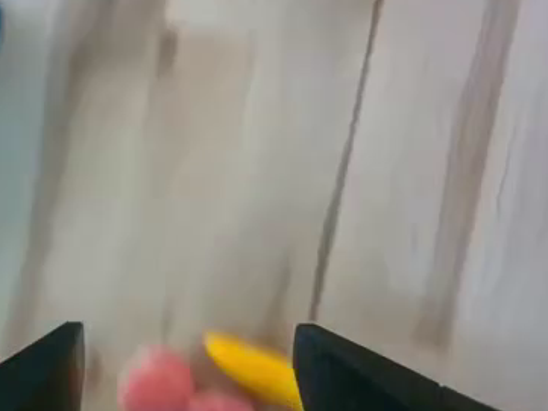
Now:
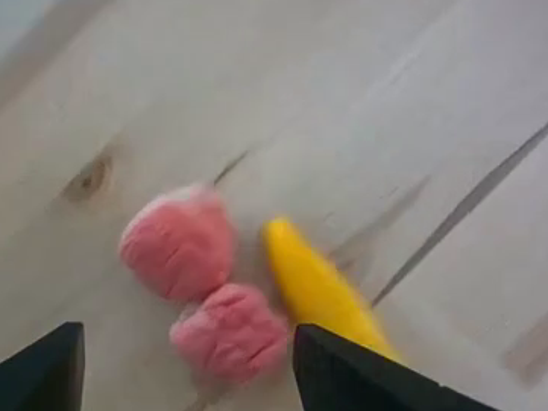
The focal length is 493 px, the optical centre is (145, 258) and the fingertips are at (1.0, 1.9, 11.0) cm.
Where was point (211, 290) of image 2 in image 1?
[186, 408]
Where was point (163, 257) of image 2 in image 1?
[146, 404]
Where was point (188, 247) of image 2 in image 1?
[155, 392]
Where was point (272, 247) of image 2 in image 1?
[211, 357]
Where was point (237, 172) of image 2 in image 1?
[175, 319]
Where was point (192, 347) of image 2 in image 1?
out of view
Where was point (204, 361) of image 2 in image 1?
out of view
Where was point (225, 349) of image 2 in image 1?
out of view
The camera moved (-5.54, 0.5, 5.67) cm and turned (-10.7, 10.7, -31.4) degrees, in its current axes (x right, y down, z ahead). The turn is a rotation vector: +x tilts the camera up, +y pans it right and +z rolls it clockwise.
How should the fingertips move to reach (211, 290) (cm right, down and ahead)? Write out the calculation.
Match in image 1: (186, 408)
Lens distortion: small
With the camera's turn undone = (186, 408) rotated by (10.7, -10.7, 31.4) degrees = (40, 292)
Disparity in x = 40 − 211 = -171 px
Pixels from centre = 40 − 145 = -105 px
Depth = (focal length × move right − pixels from centre × move ahead) ÷ disparity = (493 × (-5.54) − (-105) × 5.67) ÷ (-171) = (-2731.22 − (-595.35)) ÷ (-171) = -2135.87 ÷ (-171) = 12.5 cm
Right of the camera = (x − centre x) × depth ÷ focal length = (211 − 145) × 12.5 ÷ 493 = 1.7 cm
Down from the camera = (y − centre y) × depth ÷ focal length = (290 − 258) × 12.5 ÷ 493 = 0.8 cm
From the fingertips = (right, down, depth) − fingertips = (1.7, 0.8, 12.5) − (1.0, 1.9, 11.0) = (0.7, -1.1, 1.5) cm
Would the fingertips close on that exact spot? no
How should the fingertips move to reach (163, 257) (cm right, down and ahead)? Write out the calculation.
Match in image 1: (146, 404)
Lens distortion: small
With the camera's turn undone = (146, 404) rotated by (10.7, -10.7, 31.4) degrees = (7, 270)
Disparity in x = 7 − 163 = -156 px
Pixels from centre = 7 − 145 = -138 px
Depth = (focal length × move right − pixels from centre × move ahead) ÷ disparity = (493 × (-5.54) − (-138) × 5.67) ÷ (-156) = (-2731.22 − (-782.46)) ÷ (-156) = -1948.76 ÷ (-156) = 12.5 cm
Right of the camera = (x − centre x) × depth ÷ focal length = (163 − 145) × 12.5 ÷ 493 = 0.5 cm
Down from the camera = (y − centre y) × depth ÷ focal length = (257 − 258) × 12.5 ÷ 493 = 0.0 cm
From the fingertips = (right, down, depth) − fingertips = (0.5, 0.0, 12.5) − (1.0, 1.9, 11.0) = (-0.5, -1.9, 1.5) cm
Would the fingertips close on that exact spot? no
